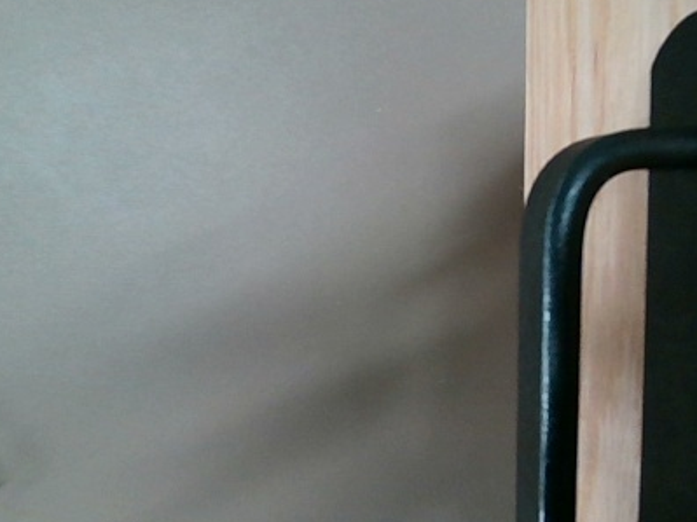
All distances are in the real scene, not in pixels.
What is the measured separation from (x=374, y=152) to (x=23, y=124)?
0.553 ft

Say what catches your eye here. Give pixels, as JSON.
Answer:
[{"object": "black wire handle", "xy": [551, 421]}]

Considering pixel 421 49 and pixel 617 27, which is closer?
pixel 617 27

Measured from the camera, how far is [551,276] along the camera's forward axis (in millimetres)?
110

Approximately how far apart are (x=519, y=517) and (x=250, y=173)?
0.260 meters

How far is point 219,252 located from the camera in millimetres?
349

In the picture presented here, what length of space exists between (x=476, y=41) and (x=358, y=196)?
0.337ft

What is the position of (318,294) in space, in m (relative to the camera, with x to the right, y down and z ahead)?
(-0.015, 0.018, 0.359)

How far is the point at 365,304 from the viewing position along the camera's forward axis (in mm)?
364

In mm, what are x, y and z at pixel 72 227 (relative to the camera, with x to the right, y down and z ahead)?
(-133, -16, 336)

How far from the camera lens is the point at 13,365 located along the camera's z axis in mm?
337

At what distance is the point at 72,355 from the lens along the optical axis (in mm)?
342

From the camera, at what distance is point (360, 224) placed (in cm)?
35.9

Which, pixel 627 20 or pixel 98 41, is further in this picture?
pixel 98 41

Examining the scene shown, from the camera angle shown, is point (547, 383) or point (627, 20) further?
point (627, 20)

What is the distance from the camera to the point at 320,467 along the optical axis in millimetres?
370

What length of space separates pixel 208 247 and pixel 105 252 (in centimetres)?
4.9

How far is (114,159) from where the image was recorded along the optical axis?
0.336m
